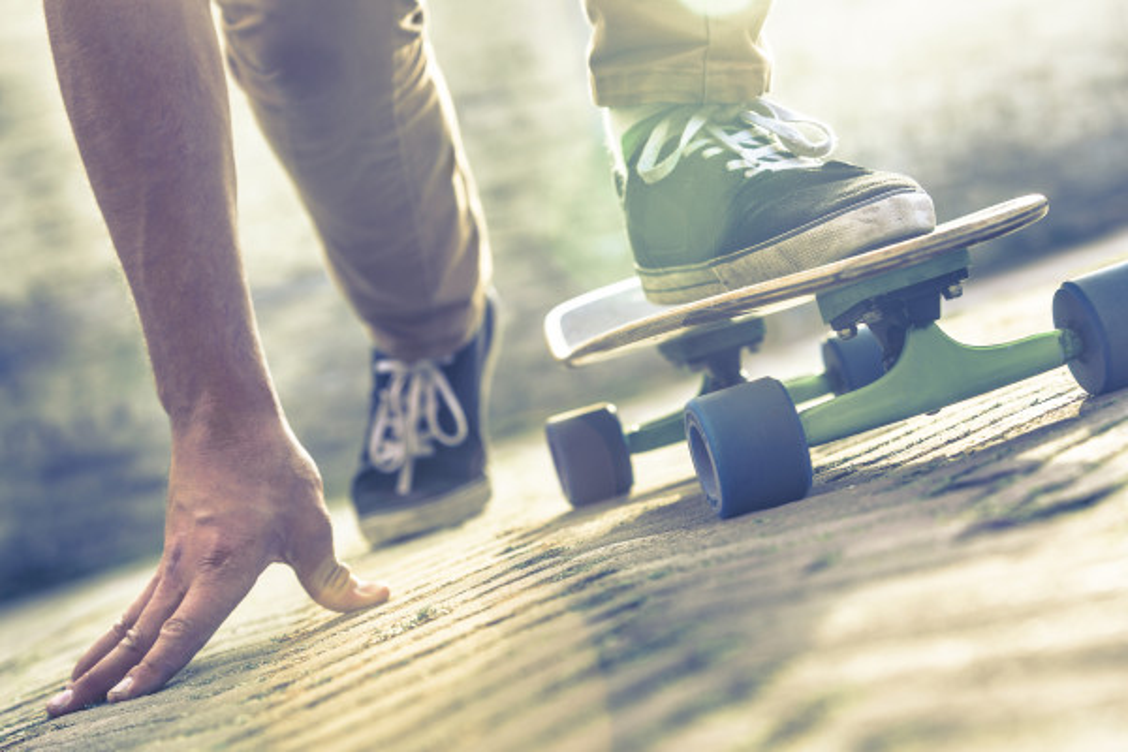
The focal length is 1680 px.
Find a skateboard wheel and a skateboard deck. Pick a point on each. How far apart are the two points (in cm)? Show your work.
Skateboard wheel: pixel (749, 448), depth ~ 91.9 cm
Skateboard deck: pixel (658, 324), depth ~ 100.3 cm
Difference in the image plane ~ 8.3 cm
Depth difference = 100.3 - 91.9 = 8.4 cm
Total distance = sqrt(difference in the image plane**2 + depth difference**2) = sqrt(8.3**2 + 8.4**2) = 11.8 cm
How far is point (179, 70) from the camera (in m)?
0.943
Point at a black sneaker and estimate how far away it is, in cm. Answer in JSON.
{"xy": [752, 202], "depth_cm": 98.7}
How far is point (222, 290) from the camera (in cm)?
95.1
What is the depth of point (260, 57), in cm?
113.6
